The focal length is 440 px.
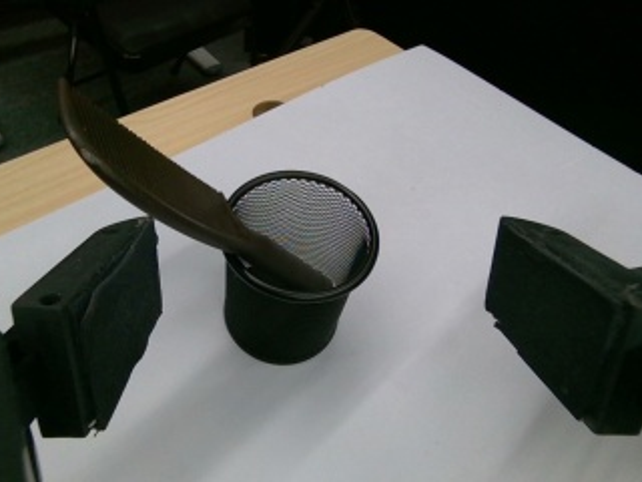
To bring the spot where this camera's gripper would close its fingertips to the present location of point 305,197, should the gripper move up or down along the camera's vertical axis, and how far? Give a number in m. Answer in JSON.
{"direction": "up", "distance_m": 0.029}

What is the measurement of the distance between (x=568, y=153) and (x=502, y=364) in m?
0.287

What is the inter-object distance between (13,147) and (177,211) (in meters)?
1.337

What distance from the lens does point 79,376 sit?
6.8 centimetres

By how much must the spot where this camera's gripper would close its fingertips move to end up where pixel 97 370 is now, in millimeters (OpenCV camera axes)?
(-41, 20, -41)

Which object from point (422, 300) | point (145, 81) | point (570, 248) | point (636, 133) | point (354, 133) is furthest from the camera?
point (145, 81)

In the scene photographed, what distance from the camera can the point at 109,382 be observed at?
76 mm

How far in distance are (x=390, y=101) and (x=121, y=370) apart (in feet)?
1.539

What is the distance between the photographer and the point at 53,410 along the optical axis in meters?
0.069

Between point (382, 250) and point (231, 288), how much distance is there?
0.509ft

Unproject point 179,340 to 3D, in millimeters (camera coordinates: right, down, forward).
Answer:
(-97, 68, 294)

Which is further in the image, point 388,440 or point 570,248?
point 388,440

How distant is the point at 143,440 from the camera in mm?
253

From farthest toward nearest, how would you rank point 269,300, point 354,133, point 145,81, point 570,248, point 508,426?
1. point 145,81
2. point 354,133
3. point 508,426
4. point 269,300
5. point 570,248

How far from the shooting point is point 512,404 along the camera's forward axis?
30.9 cm

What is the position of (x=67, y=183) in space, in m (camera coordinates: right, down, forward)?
(-0.230, -0.052, 0.381)

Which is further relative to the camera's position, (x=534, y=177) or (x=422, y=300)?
(x=534, y=177)

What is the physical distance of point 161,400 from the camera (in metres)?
0.269

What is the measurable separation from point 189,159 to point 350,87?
0.211 meters

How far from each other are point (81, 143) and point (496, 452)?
296 millimetres

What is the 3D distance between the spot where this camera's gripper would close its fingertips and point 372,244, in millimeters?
137

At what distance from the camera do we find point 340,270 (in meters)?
0.281

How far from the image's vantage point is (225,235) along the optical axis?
202mm

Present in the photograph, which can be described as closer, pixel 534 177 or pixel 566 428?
pixel 566 428

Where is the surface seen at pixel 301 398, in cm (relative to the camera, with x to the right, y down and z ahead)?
(-1.3, 10.3, 28.5)

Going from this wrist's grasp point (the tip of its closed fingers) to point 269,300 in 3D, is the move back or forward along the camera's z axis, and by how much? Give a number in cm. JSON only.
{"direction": "forward", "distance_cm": 11.8}

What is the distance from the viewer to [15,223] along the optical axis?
0.347 m
